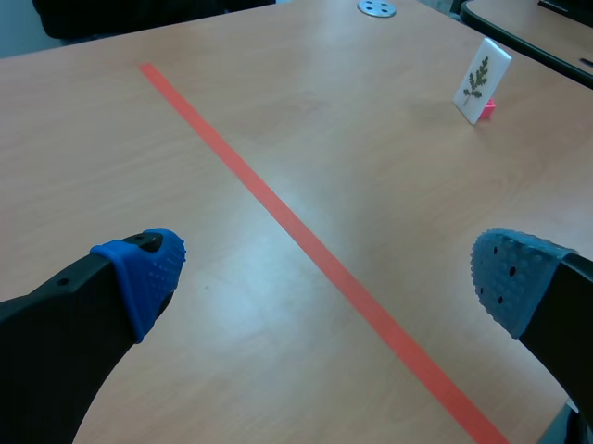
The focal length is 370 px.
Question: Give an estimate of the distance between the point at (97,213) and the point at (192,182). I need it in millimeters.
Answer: 88 mm.

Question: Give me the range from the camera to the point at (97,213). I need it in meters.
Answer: 0.326 m.

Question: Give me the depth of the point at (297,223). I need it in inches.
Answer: 13.5 in.

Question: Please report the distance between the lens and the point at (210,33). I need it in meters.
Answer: 0.518 m.

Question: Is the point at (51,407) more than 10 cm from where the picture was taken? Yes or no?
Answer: No.

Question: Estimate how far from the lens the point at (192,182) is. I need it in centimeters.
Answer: 35.8 cm.

